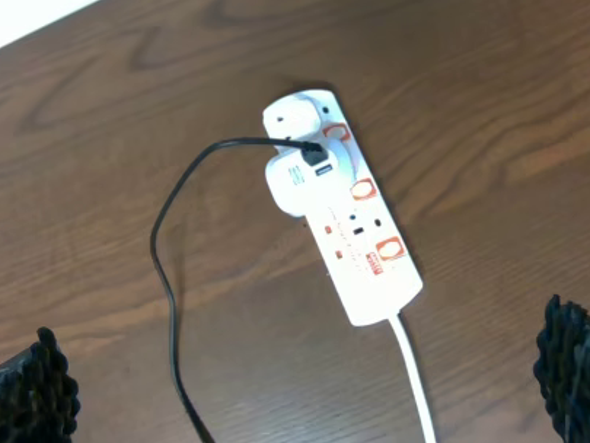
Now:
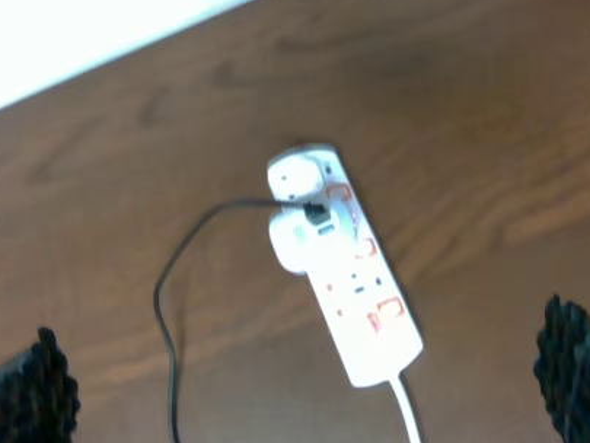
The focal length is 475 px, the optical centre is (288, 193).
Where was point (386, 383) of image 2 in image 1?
[385, 322]
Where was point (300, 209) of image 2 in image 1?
[297, 149]
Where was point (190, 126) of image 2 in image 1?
[182, 68]
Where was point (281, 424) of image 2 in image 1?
[282, 364]
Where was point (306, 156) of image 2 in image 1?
[302, 96]
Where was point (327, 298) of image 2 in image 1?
[325, 239]
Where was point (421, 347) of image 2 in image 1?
[421, 286]
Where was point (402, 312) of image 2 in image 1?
[402, 252]
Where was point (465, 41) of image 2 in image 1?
out of view
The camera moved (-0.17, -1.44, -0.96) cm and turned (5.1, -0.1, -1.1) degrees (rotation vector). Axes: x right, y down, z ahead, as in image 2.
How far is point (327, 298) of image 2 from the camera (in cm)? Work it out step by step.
Match in image 1: (325, 239)
Lens distortion: small
With the camera's turn undone = (325, 239) rotated by (-5.1, 0.1, 1.1) degrees = (325, 283)
Shift in y = 283 - 298 = -15 px
Pixels from centre = 283 - 193 = 90 px
Depth = (focal length * move down - pixels from centre * move ahead) / shift = (475 * (-1.44) - 90 * (-0.96)) / (-15) = (-684 - (-86.4)) / (-15) = -597.6 / (-15) = 39.8 cm
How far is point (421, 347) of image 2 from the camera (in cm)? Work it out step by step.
Match in image 1: (421, 286)
Lens distortion: small
With the camera's turn undone = (421, 286) rotated by (-5.1, 0.1, 1.1) degrees = (423, 333)
Shift in y = 333 - 347 = -14 px
Pixels from centre = 333 - 193 = 140 px
Depth = (focal length * move down - pixels from centre * move ahead) / shift = (475 * (-1.44) - 140 * (-0.96)) / (-14) = (-684 - (-134.4)) / (-14) = -549.6 / (-14) = 39.3 cm
